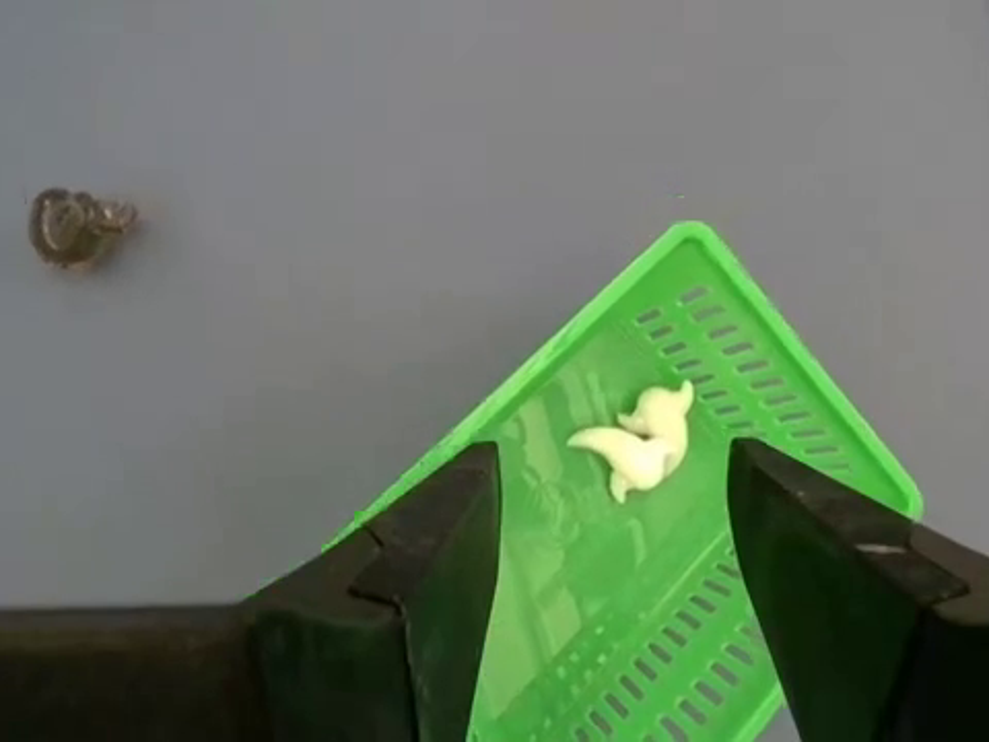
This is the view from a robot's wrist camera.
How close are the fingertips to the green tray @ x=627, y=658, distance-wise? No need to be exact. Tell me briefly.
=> 5 inches from the fingertips.
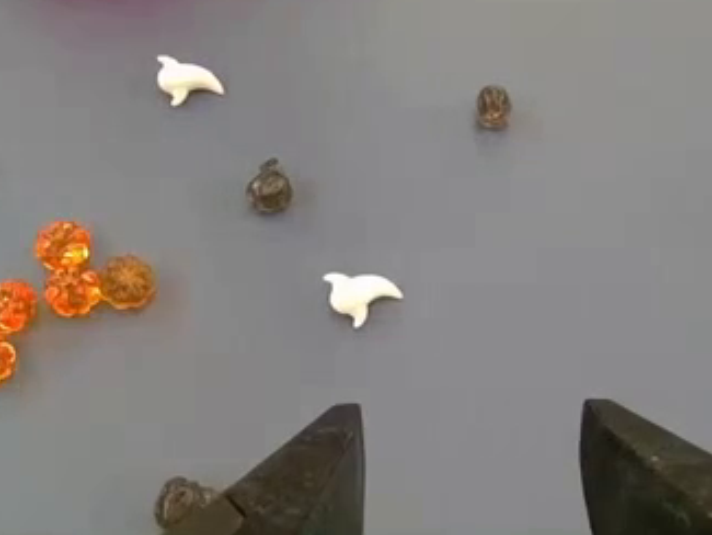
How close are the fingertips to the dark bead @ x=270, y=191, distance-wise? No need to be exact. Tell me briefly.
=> 10 inches from the fingertips.
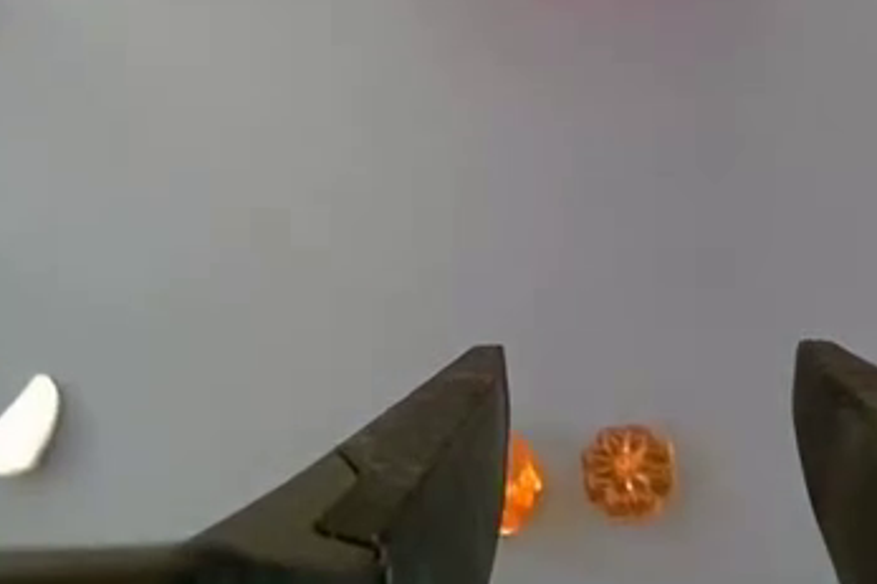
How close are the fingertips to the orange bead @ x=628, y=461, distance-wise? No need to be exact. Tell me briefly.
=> 4 inches from the fingertips.
